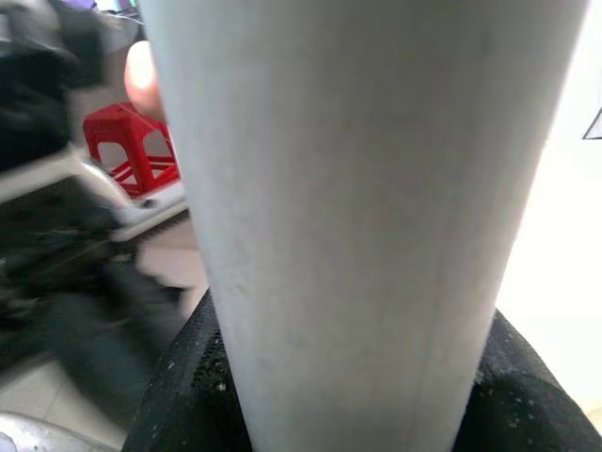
Q: The leg at 357,188 is how far from the camera?
(A) 43 millimetres (B) 184 millimetres (C) 70 millimetres (D) 114 millimetres
A: A
Q: How far off is pixel 378,150 from whoever took this picture?
(A) 28 millimetres (B) 41 millimetres
A: B
Q: Range to pixel 326,22?
(A) 72 millimetres (B) 143 millimetres (C) 36 millimetres
A: C
Q: please estimate depth for pixel 64,169
(A) 250 millimetres (B) 526 millimetres (C) 119 millimetres (D) 1107 millimetres
A: C
Q: Is pixel 6,262 or pixel 326,185 the nearer one?
(A) pixel 326,185 (B) pixel 6,262
A: A
Q: Tell me how far into the scene pixel 252,428 sits, measured from the camera.
(A) 31 millimetres (B) 61 millimetres
A: B
Q: Can you tell how far pixel 455,207 is from the camera?
(A) 20 millimetres (B) 30 millimetres (C) 13 millimetres (D) 46 millimetres
A: D
